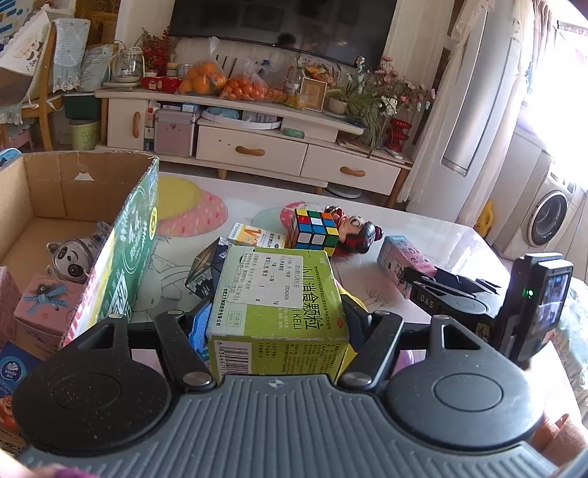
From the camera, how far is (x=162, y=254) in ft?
0.966

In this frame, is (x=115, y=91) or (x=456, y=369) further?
(x=115, y=91)

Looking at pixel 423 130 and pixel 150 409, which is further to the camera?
pixel 423 130

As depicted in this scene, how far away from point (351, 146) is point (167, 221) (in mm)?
1144

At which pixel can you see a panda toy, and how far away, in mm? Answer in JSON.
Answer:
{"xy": [72, 257], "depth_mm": 196}

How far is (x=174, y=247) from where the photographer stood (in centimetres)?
30.8

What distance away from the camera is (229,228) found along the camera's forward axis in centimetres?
36.3

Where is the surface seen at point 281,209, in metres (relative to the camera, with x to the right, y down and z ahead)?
(0.004, -0.037, 0.431)

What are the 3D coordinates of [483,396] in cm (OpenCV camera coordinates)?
(4.9, 4.0, 4.3)

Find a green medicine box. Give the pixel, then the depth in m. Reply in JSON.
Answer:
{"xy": [276, 283], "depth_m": 0.135}

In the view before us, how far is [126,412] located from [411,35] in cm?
180.4

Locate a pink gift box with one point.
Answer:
(44, 309)

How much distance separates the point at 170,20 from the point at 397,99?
131.6 centimetres

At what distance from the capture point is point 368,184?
1375 mm

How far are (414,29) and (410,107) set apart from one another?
522mm

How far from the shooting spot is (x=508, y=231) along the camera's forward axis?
1365 mm

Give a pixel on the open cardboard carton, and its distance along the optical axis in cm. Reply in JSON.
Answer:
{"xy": [55, 180], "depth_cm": 25.1}

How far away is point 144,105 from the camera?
1093mm

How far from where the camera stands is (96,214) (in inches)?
11.49

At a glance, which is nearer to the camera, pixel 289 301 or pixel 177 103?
pixel 289 301

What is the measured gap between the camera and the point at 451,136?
1152 millimetres
